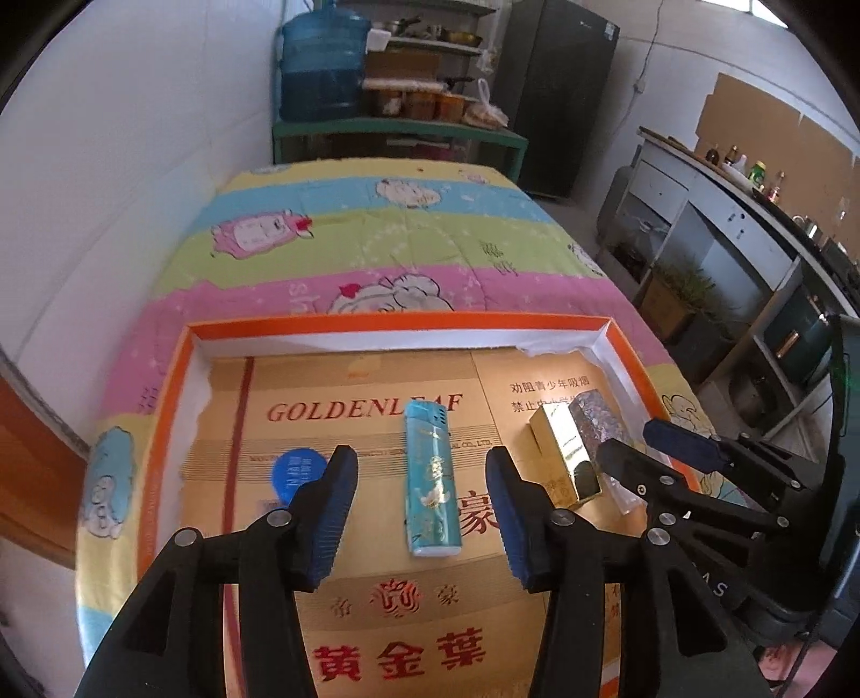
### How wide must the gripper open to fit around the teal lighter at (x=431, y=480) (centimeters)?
Probably around 2.3 cm.

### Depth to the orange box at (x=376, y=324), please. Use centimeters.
The camera is 19.8 cm from the orange box at (x=376, y=324).

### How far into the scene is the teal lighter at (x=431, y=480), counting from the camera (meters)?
0.149 m, roughly.

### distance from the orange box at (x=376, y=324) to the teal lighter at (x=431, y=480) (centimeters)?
Roughly 9.8 cm.

